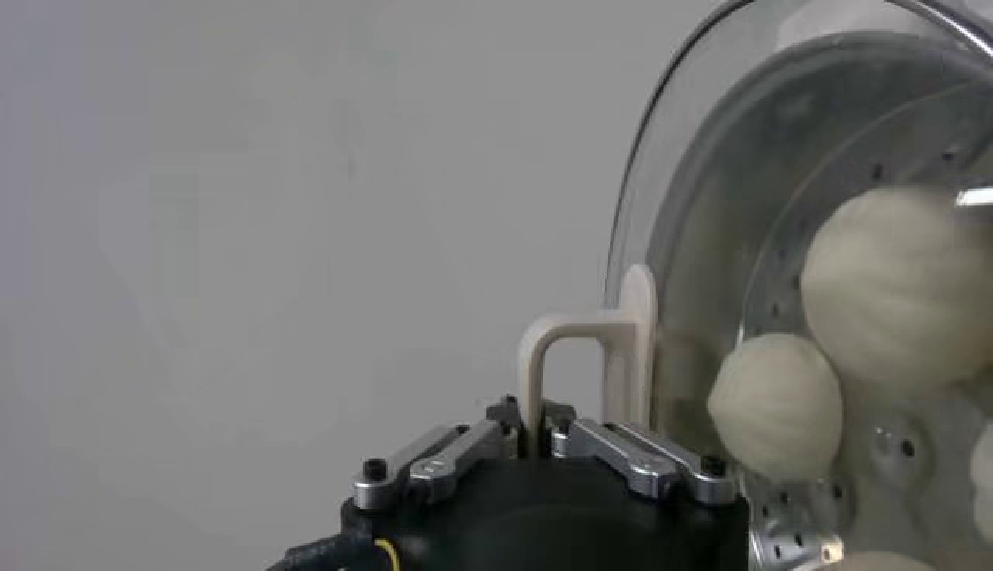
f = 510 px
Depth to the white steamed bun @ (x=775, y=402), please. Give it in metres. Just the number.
0.246

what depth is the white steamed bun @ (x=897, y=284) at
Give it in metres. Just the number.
0.172

